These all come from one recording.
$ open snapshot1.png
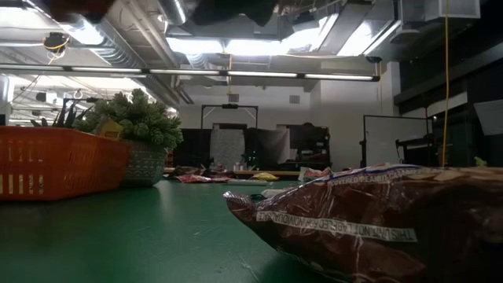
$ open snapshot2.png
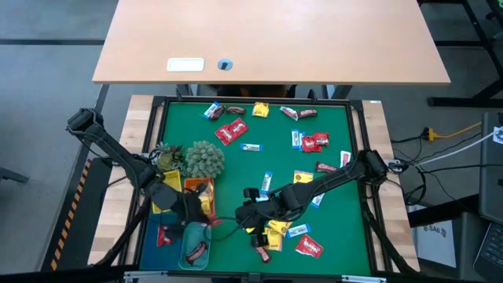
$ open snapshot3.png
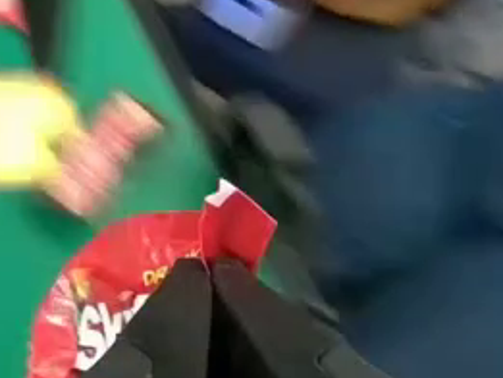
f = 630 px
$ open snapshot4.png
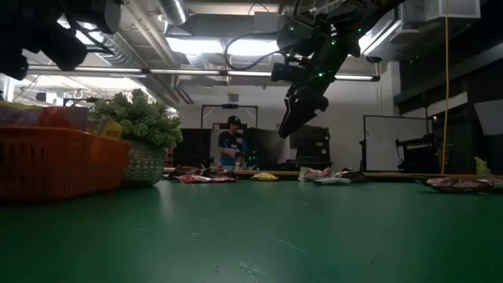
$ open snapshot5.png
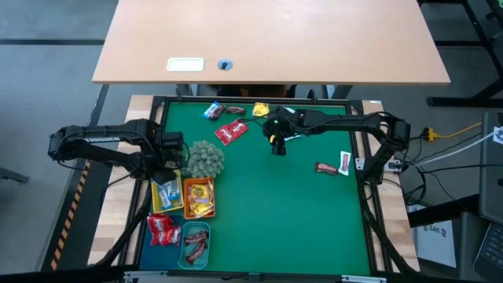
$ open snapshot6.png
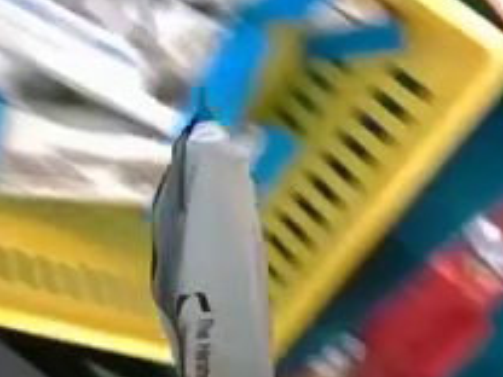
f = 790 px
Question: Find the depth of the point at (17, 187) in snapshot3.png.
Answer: 327 mm

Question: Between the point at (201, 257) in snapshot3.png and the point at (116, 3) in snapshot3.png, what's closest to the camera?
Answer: the point at (201, 257) in snapshot3.png

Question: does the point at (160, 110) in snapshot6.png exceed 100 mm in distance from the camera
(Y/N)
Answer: Y

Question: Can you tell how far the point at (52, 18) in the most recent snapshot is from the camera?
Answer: 172 mm

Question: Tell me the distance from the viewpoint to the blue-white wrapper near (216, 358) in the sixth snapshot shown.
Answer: 89 mm

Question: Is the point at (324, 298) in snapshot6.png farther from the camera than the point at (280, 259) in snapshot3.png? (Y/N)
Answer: N

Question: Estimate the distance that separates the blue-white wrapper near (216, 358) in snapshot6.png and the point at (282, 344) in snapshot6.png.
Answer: 138 mm

